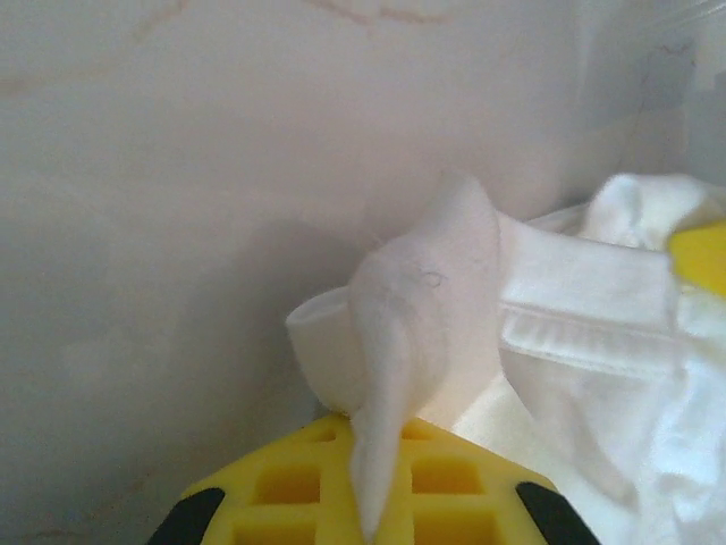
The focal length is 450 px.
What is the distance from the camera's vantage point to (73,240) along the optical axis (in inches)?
2.95

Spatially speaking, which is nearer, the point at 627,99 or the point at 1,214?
the point at 1,214

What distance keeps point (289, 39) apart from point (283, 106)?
1.6 centimetres

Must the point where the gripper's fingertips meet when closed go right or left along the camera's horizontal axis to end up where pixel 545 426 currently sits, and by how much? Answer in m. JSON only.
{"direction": "right", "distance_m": 0.056}

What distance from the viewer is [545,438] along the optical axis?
139mm

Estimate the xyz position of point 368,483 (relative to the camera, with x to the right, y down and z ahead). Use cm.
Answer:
(0.1, 3.1, 6.4)

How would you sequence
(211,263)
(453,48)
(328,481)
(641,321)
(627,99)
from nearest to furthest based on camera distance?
(328,481)
(211,263)
(453,48)
(641,321)
(627,99)

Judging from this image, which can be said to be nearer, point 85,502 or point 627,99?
point 85,502

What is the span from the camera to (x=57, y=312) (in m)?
0.073

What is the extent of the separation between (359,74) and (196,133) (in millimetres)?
46

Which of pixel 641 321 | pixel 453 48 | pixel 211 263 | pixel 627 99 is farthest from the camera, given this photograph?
pixel 627 99

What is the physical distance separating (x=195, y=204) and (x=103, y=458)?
0.048 meters

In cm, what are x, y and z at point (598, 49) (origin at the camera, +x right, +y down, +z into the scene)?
(10.2, -9.7, 19.2)

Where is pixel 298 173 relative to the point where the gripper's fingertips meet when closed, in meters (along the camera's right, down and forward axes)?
(-0.016, -0.057, 0.008)

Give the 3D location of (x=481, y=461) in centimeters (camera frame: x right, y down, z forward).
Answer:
(1.9, 3.0, 7.0)

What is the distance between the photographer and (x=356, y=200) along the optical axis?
0.364 ft

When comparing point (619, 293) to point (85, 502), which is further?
point (619, 293)

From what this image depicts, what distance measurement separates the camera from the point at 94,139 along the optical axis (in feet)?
0.253

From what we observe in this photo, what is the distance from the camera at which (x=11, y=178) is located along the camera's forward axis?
0.230 ft

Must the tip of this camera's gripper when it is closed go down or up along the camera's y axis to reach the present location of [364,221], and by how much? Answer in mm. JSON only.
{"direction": "up", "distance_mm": 47}

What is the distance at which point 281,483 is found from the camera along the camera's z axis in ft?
0.234

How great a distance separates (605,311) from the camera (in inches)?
5.79

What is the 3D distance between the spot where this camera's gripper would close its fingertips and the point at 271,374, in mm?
25

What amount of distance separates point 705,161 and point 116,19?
0.324m

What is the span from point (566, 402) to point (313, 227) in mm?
103

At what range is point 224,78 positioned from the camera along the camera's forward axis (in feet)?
0.299

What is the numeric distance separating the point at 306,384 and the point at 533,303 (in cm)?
7.5
